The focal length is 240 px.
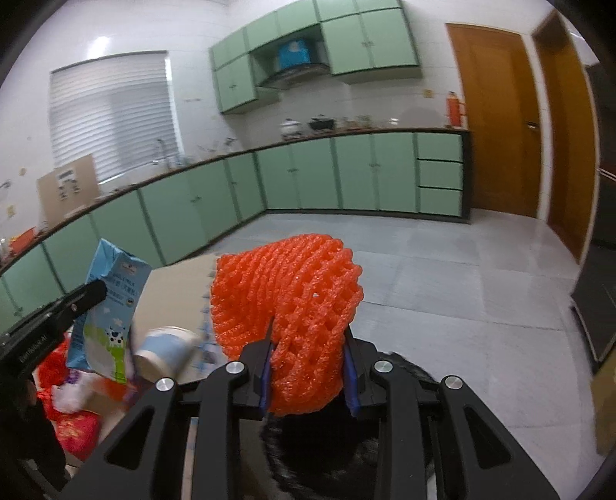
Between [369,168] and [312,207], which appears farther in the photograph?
[312,207]

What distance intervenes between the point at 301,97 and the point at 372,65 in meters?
1.103

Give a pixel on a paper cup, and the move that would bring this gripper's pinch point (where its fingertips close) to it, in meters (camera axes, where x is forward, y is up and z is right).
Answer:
(167,350), offset (0.101, -0.069, -0.170)

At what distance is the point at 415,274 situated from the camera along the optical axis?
1.217 meters

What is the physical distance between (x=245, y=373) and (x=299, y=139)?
233.5 cm

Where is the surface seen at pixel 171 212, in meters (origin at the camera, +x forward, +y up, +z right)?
(1.672, 0.410, -1.125)

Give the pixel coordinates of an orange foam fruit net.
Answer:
(287, 303)

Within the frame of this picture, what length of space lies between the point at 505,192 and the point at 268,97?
2.823 meters

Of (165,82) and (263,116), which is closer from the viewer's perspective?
(165,82)

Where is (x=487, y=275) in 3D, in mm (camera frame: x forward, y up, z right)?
(1052, -78, 1004)

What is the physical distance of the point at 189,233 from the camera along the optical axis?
1.859 m

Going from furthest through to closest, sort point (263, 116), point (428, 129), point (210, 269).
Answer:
point (263, 116) > point (428, 129) > point (210, 269)

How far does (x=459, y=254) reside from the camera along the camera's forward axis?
1293mm

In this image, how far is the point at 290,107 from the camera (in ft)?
8.007

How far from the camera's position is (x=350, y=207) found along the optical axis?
7.099 ft

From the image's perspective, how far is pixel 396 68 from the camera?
4.574 feet

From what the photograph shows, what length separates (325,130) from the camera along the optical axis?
83.46 inches

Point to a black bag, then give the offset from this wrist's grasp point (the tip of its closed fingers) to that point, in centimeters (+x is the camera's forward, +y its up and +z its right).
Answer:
[319,453], offset (28.8, -41.0, 2.3)

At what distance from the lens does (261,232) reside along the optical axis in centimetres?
220.7

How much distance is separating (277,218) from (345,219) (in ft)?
2.596
